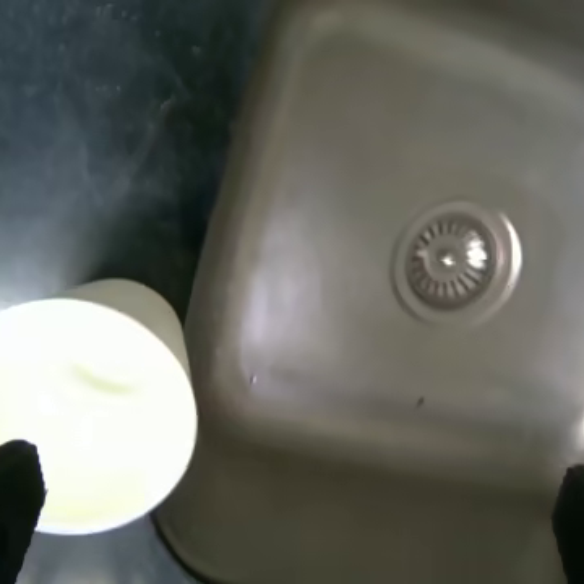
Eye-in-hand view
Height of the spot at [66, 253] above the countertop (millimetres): 0
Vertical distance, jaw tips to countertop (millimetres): 153
